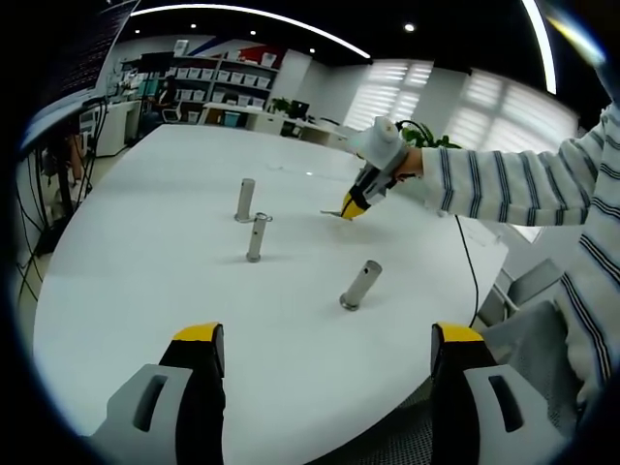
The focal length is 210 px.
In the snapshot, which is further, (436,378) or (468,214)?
(468,214)

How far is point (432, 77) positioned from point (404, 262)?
11.238 ft

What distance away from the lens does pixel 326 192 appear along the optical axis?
0.533 meters

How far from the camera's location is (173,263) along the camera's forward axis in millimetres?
188

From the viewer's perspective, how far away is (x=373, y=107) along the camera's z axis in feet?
10.531

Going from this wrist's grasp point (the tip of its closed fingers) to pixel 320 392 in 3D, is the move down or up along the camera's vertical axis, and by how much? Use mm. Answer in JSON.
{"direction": "down", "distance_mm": 77}

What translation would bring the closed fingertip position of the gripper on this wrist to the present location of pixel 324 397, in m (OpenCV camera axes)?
(-0.004, 0.081, 0.023)

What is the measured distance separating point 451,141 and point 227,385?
2.988 m

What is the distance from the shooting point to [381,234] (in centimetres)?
43.8

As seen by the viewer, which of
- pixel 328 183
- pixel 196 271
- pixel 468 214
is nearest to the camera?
pixel 196 271

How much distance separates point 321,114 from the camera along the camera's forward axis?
14.895 ft

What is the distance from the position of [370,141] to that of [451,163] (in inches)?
5.39

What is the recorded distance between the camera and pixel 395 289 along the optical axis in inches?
11.81

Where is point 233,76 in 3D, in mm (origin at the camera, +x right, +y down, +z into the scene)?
(-2070, -3700, 3281)

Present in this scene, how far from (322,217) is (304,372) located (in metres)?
0.296

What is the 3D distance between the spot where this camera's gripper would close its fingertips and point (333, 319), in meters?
0.107

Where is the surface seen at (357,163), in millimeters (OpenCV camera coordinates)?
(198, -430, 1131)

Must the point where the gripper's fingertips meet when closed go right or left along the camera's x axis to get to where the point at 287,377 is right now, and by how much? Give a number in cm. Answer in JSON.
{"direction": "left", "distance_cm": 3.5}

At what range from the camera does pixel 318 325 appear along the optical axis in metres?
0.204

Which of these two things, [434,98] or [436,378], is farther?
[434,98]

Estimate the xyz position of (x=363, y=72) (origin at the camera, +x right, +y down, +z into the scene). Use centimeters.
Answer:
(86.1, -357.4, 332.4)

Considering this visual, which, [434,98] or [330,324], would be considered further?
[434,98]

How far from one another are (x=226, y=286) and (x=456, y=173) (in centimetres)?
35.6

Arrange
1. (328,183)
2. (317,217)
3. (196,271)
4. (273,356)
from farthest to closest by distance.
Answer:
(328,183) > (317,217) > (196,271) > (273,356)

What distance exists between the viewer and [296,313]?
207 millimetres

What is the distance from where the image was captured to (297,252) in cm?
29.0

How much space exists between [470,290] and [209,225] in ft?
1.808
